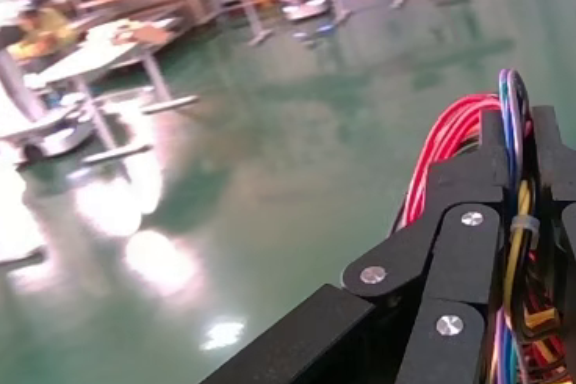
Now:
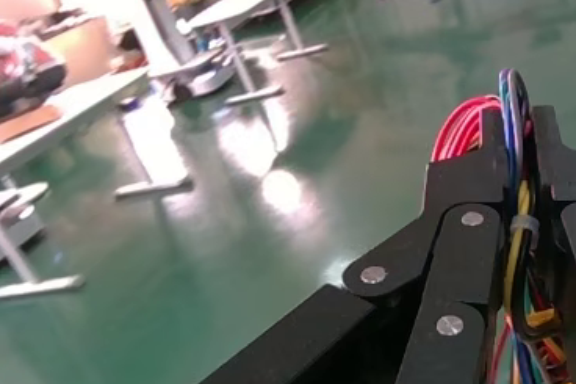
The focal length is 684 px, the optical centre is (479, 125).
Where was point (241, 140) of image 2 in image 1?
[102, 201]
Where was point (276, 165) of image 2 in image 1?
[143, 226]
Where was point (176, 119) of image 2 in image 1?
[27, 183]
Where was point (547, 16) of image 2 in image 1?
[425, 59]
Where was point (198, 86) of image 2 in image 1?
[51, 146]
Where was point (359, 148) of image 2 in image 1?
[233, 203]
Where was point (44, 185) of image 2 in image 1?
out of view
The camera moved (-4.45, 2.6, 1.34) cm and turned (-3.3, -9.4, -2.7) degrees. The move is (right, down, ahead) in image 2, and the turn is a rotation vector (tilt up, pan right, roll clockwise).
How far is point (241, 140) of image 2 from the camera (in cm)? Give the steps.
In image 1: (102, 201)
Lens distortion: small
Without the rotation = (102, 201) rotated by (3.3, 9.4, 2.7) degrees = (236, 143)
Shift in x = 236 − 241 = -5 px, too small to triangulate
Depth ≈ 417.3 cm
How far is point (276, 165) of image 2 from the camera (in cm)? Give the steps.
In image 1: (143, 226)
Lens distortion: small
Without the rotation = (143, 226) rotated by (3.3, 9.4, 2.7) degrees = (271, 169)
Shift in x = 271 − 276 = -5 px, too small to triangulate
Depth ≈ 374.5 cm
